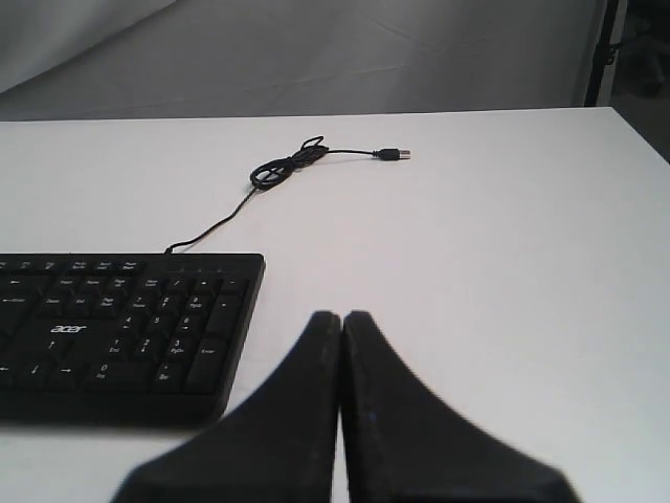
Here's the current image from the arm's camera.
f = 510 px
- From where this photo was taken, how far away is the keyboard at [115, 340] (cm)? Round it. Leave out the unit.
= 32
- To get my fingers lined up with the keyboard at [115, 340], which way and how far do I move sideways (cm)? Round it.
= left: 14
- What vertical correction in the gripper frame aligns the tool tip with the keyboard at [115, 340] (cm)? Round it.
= down: 10
